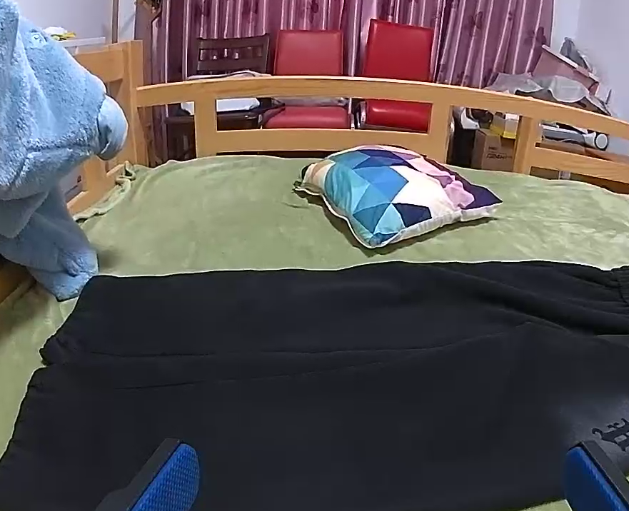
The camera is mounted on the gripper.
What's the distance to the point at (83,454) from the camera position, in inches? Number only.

15

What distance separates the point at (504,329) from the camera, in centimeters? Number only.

56

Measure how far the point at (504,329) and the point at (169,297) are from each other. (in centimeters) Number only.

48

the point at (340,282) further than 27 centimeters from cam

Yes.

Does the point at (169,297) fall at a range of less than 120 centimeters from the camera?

Yes.

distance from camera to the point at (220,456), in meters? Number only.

0.38

